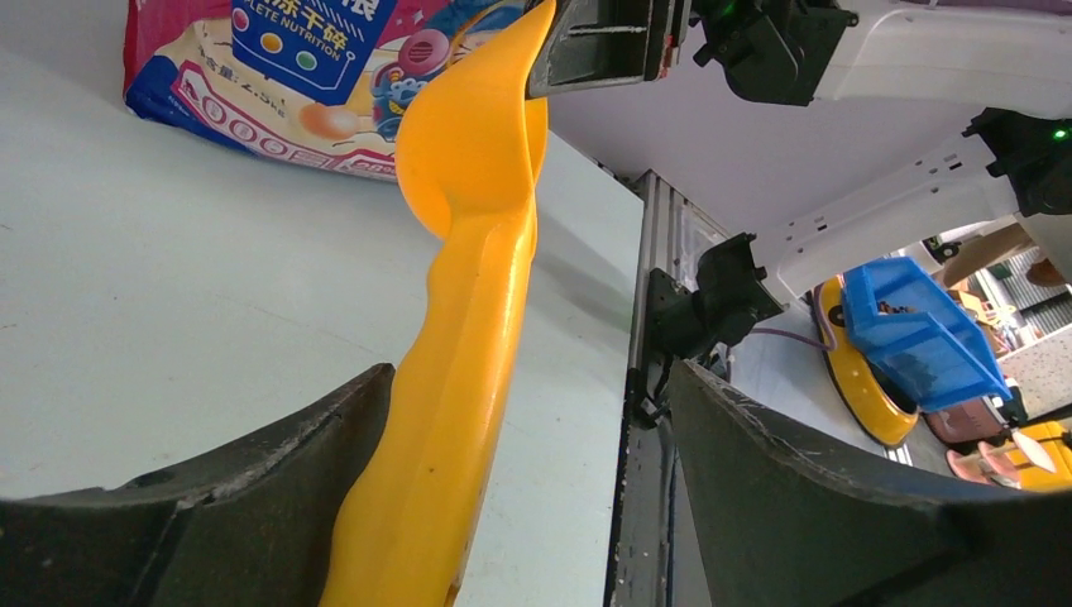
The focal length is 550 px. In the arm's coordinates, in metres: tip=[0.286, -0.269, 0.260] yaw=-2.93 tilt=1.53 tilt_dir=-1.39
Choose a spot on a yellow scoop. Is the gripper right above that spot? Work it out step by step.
Yellow scoop: at (470, 146)
Spot straight below the gripper: (299, 548)
Gap right in the picture ≈ -0.034 m (measured in the arm's xy plane; from this camera angle, the point appears right of the landing spot)
Gap up in the picture ≈ 0.050 m
Picture right, in the arm's axes = (cos(yaw), sin(yaw)) = (cos(-2.93), sin(-2.93)) = (-0.978, -0.210)
Picture up, in the arm's axes = (-sin(yaw), cos(yaw)) = (0.210, -0.978)
Move = gap right · picture right + gap up · picture up = -0.034 · (-0.978, -0.210) + 0.050 · (0.210, -0.978) = (0.044, -0.042) m
Goal = tip + move = (0.286, -0.269) + (0.044, -0.042) = (0.330, -0.311) m
Length of the move = √(0.044² + (-0.042)²) = 0.061 m
Lined up (within 0.02 m)? 0.061 ≥ 0.02, so no
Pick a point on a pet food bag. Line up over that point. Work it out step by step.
Pet food bag: at (285, 76)
Spot straight below the gripper: (299, 548)
Gap right in the picture ≈ -0.100 m
Gap up in the picture ≈ 0.236 m
Picture right, in the arm's axes = (cos(yaw), sin(yaw)) = (cos(-2.93), sin(-2.93)) = (-0.978, -0.210)
Picture up, in the arm's axes = (-sin(yaw), cos(yaw)) = (0.210, -0.978)
Move = gap right · picture right + gap up · picture up = -0.100 · (-0.978, -0.210) + 0.236 · (0.210, -0.978) = (0.147, -0.210) m
Goal = tip + move = (0.286, -0.269) + (0.147, -0.210) = (0.433, -0.479) m
Length of the move = √(0.147² + (-0.210)²) = 0.256 m
Lined up before moving (within 0.02 m)? 0.256 ≥ 0.02, so no
